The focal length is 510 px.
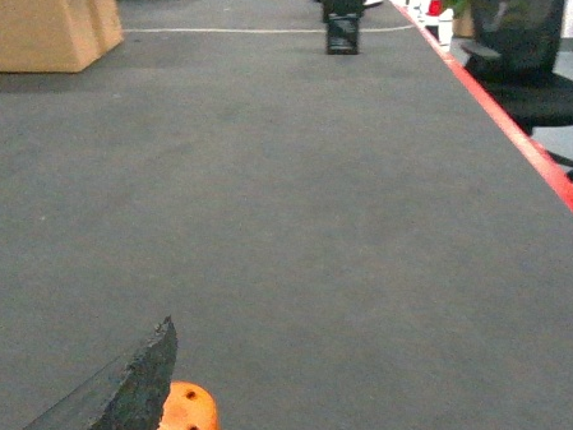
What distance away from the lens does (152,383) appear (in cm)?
9.3

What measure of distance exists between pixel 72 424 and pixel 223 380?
331mm

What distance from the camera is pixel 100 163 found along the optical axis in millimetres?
725

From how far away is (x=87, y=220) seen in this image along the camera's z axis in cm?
59.8

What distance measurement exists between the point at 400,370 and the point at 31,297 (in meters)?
0.336

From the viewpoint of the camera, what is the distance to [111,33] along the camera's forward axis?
3.961 feet

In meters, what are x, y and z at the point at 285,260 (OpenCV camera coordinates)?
(-0.001, 0.047, 0.519)

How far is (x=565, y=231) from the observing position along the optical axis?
0.556 meters

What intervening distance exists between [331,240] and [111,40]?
0.902 metres

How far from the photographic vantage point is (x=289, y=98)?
0.933 meters

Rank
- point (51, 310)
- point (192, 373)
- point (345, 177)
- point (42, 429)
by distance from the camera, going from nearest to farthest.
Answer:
1. point (42, 429)
2. point (192, 373)
3. point (51, 310)
4. point (345, 177)

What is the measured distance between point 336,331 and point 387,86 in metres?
0.668

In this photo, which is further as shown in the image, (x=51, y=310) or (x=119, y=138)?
(x=119, y=138)

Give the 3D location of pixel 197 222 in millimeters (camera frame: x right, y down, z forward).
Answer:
(-100, 9, 588)

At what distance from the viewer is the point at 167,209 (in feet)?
2.012

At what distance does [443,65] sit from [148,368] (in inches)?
43.48

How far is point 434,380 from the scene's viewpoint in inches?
15.04

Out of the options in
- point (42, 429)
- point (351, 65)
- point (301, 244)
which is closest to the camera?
point (42, 429)

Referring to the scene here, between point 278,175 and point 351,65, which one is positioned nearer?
point 278,175

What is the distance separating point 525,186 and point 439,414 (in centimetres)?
39.4

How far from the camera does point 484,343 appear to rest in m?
0.414

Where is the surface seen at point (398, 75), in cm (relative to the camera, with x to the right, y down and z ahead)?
(22.8, -28.1, 103.1)

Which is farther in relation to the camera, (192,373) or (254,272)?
(254,272)
